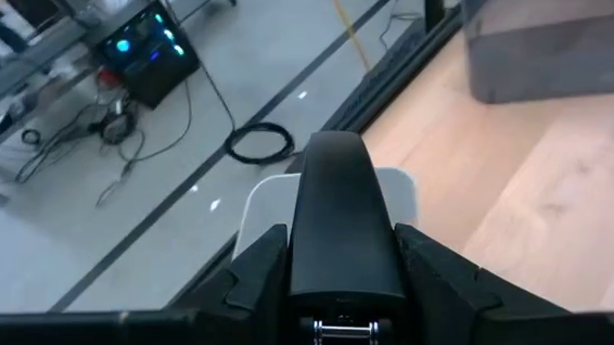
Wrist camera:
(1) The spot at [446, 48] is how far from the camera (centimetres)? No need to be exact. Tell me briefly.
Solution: Around 46 cm.
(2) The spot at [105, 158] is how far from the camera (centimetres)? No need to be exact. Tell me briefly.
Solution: Around 207 cm.
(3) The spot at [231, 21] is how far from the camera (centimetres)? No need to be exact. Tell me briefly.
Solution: Around 268 cm.
